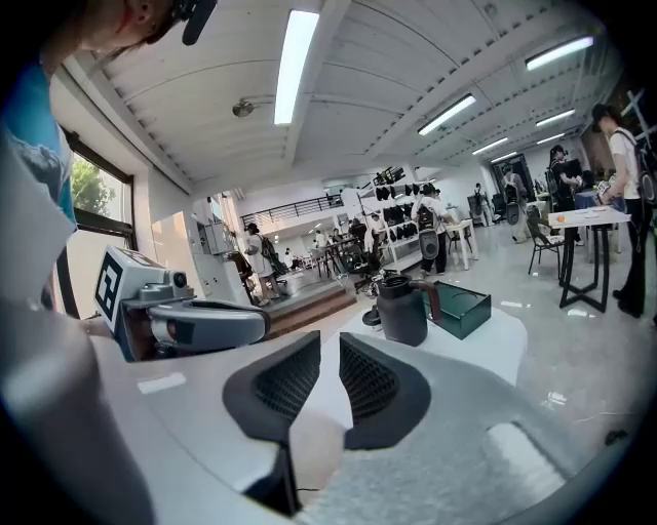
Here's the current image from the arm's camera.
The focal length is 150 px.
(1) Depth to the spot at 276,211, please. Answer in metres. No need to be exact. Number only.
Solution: 4.50
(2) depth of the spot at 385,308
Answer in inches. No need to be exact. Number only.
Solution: 15
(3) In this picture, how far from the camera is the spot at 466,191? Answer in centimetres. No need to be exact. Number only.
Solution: 329
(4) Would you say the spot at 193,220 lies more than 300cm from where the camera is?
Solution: No
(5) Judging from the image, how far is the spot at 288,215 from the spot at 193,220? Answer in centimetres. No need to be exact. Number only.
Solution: 334
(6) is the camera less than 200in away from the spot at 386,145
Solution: Yes
